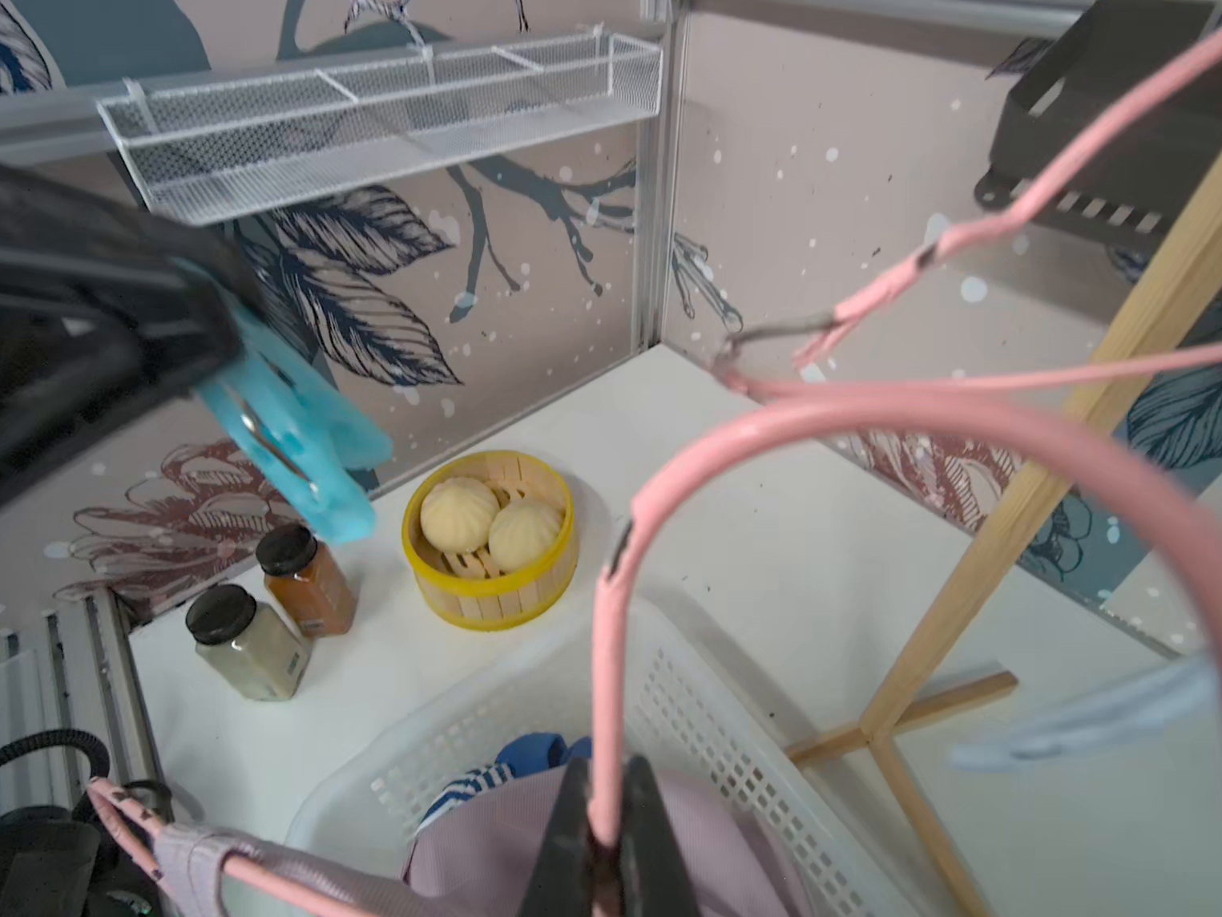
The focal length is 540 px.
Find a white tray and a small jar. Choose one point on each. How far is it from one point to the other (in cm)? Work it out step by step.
White tray: at (692, 729), depth: about 37.2 cm
Small jar: at (243, 636), depth: about 40.8 cm
Gap in the image plane: about 33.8 cm
Depth gap = 40.8 - 37.2 = 3.6 cm
Total distance = sqrt(gap in the image plane^2 + depth gap^2) = sqrt(33.8^2 + 3.6^2) = 34.0 cm
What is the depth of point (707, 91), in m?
0.64
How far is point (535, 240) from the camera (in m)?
0.67
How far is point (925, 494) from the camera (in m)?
0.64
